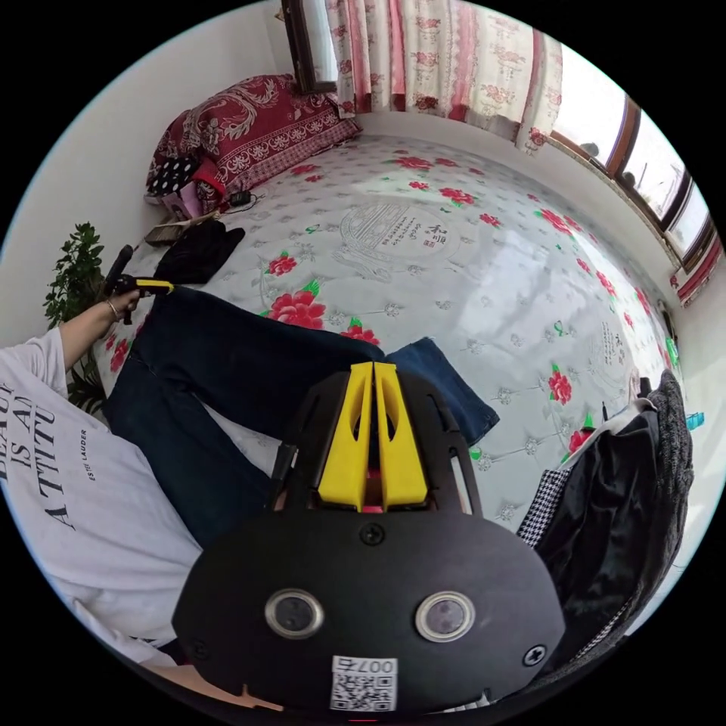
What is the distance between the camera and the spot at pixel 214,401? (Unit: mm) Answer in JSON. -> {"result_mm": 438}
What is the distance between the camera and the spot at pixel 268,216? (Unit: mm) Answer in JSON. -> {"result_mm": 737}
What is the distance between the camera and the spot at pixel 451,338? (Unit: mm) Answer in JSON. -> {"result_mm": 505}
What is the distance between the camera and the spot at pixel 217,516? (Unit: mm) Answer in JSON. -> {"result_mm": 364}
